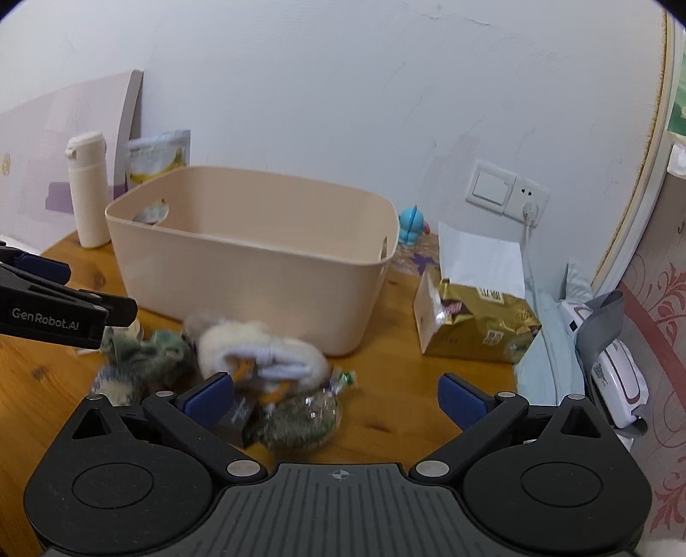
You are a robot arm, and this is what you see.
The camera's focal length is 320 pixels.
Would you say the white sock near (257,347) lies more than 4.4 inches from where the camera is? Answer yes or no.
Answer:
yes
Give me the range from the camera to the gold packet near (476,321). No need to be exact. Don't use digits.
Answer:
twelve inches
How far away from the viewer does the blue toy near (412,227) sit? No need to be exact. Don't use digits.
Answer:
twenty-one inches
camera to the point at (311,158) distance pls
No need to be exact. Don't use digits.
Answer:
twenty-four inches
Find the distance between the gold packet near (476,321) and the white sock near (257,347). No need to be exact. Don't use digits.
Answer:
nine inches
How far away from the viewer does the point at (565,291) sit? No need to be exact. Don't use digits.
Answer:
twenty-four inches
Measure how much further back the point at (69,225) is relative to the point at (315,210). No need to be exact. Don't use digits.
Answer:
nine inches
